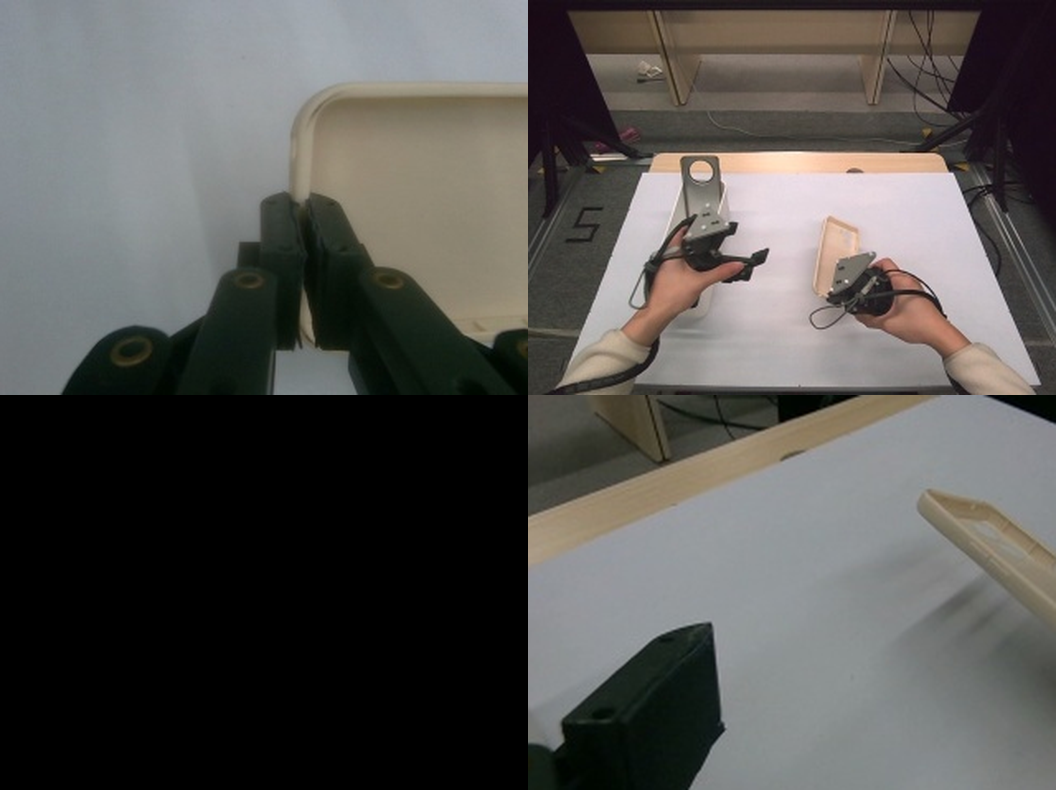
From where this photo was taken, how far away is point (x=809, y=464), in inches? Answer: 17.7
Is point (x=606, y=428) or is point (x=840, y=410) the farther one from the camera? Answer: point (x=606, y=428)
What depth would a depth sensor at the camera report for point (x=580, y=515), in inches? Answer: 17.5
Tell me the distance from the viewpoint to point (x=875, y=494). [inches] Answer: 16.2
